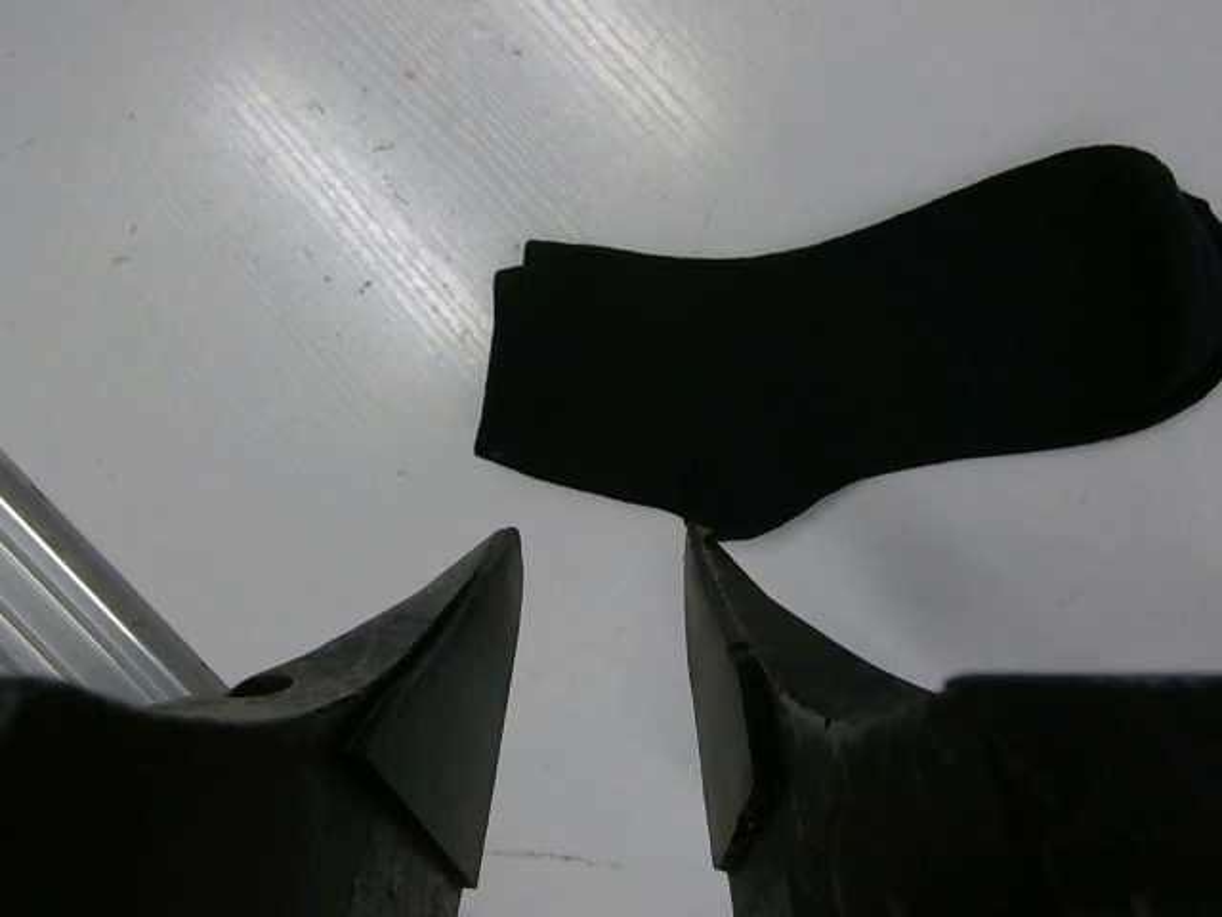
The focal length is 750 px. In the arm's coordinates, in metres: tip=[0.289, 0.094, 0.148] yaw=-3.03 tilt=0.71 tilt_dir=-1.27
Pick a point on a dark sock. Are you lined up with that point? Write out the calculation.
Dark sock: at (1037, 310)
Where the gripper would land if lowered straight down: (672, 441)
Offset right in the image ~ 0.122 m
Offset up in the image ~ 0.048 m
Image right, in the arm's axes = (cos(yaw), sin(yaw)) = (cos(-3.03), sin(-3.03)) = (-0.994, -0.111)
Image up, in the arm's axes = (-sin(yaw), cos(yaw)) = (0.111, -0.994)
Move = offset right * image right + offset up * image up = 0.122 * (-0.994, -0.111) + 0.048 * (0.111, -0.994) = (-0.116, -0.061) m
Goal = tip + move = (0.289, 0.094) + (-0.116, -0.061) = (0.173, 0.033) m
Distance to move = sqrt((-0.116)**2 + (-0.061)**2) = 0.131 m
Lined up (within 0.02 m)? 0.131 >= 0.02, so no
